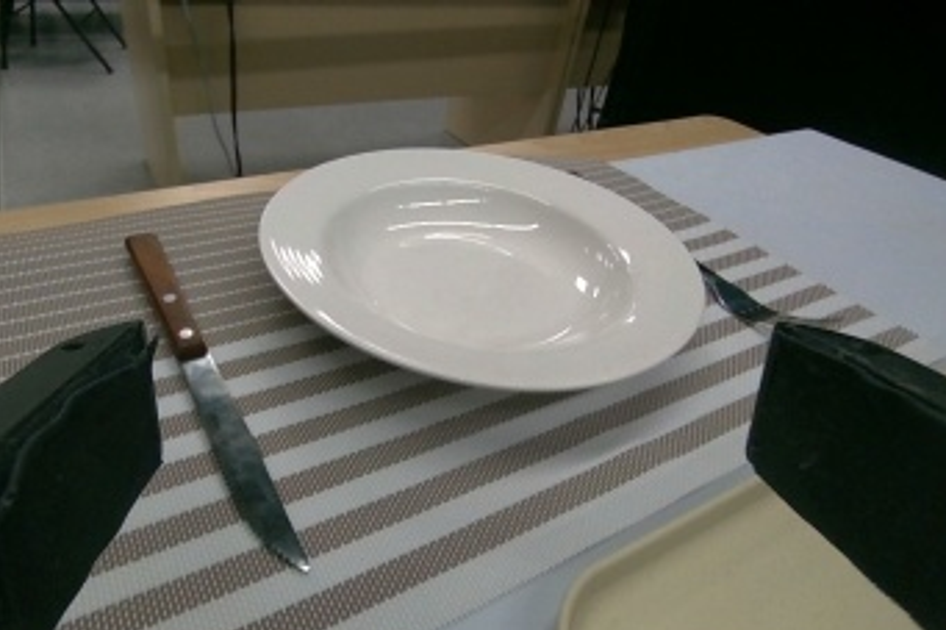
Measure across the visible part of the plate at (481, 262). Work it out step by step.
Physical span ≈ 20.2 cm
Edge pixels: (263, 224), (700, 316)
Span in the image = sqrt((700 - 263)^2 + (316 - 224)^2) = 447 px
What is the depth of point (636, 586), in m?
0.193
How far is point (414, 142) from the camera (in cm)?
238.9
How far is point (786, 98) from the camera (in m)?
1.179
